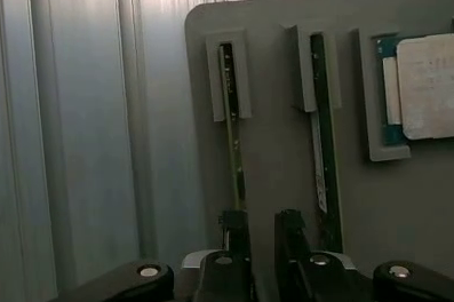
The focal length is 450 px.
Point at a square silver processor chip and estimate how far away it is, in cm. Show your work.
Position in the image: (444, 70)
Endpoints: (442, 34), (450, 137)
Apparent span = √((450 - 442)² + (137 - 34)²) = 103 px
Actual span ≈ 4.3 cm
Depth = focal length · actual span / apparent span = 450 · 4.3 / 103 = 18.8 cm
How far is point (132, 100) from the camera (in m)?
0.209
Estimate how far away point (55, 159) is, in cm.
20.8
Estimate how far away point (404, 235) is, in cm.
20.5
